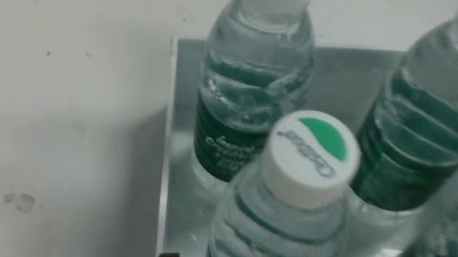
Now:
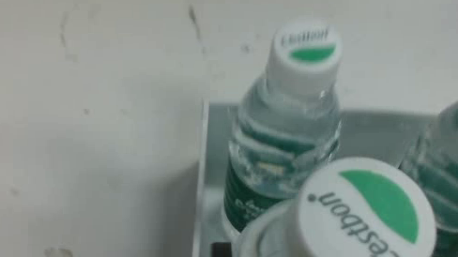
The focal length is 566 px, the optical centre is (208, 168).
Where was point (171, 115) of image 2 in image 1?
[138, 60]
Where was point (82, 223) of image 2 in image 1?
[44, 168]
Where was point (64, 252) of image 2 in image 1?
[25, 198]
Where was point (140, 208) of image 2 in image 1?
[105, 153]
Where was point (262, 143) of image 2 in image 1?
[233, 72]
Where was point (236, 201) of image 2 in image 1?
[207, 138]
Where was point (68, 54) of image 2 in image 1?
out of view
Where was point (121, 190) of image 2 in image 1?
[85, 135]
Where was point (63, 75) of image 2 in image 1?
[23, 16]
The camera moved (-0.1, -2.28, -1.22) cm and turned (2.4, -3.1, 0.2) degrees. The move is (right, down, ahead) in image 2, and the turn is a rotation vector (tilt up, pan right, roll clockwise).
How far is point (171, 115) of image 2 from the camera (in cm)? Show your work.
Same point in image 1: (138, 60)
Lens distortion: small
Corrected for the turn = (138, 60) rotated by (-2.4, 3.1, -0.2) degrees = (169, 85)
Shift in y = 85 - 115 = -30 px
Pixels from centre = 85 - 168 = -83 px
Depth = (focal length * move down - pixels from centre * move ahead) / shift = (566 * (-2.28) - (-83) * (-1.22)) / (-30) = (-1290.48 - 101.26) / (-30) = -1391.74 / (-30) = 46.4 cm
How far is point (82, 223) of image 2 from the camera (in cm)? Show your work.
Same point in image 1: (44, 168)
Lens distortion: small
Corrected for the turn = (44, 168) rotated by (-2.4, 3.1, -0.2) degrees = (77, 192)
Shift in y = 192 - 223 = -31 px
Pixels from centre = 192 - 168 = 24 px
Depth = (focal length * move down - pixels from centre * move ahead) / shift = (566 * (-2.28) - 24 * (-1.22)) / (-31) = (-1290.48 - (-29.28)) / (-31) = -1261.2 / (-31) = 40.7 cm
